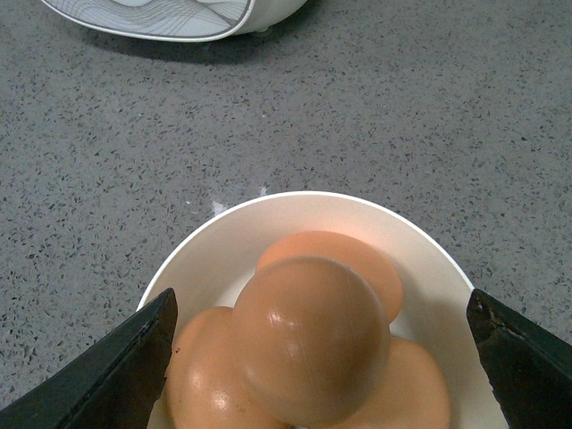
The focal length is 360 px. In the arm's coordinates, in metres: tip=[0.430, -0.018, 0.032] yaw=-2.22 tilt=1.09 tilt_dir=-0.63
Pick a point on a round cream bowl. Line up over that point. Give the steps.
Round cream bowl: at (207, 270)
Going straight down, the gripper lands at: (314, 299)
Gap right in the picture ≈ -0.037 m
Gap up in the picture ≈ 0.019 m
Picture right, in the arm's axes = (cos(yaw), sin(yaw)) = (cos(-2.22), sin(-2.22)) = (-0.605, -0.797)
Picture up, in the arm's axes = (-sin(yaw), cos(yaw)) = (0.797, -0.605)
Move = gap right × picture right + gap up × picture up = -0.037 × (-0.605, -0.797) + 0.019 × (0.797, -0.605) = (0.038, 0.018) m
New position = tip + move = (0.430, -0.018) + (0.038, 0.018) = (0.468, 0.000) m
Distance to move = √(0.038² + 0.018²) = 0.042 m
Lined up before the move (within 0.02 m)? 0.042 ≥ 0.02, so no
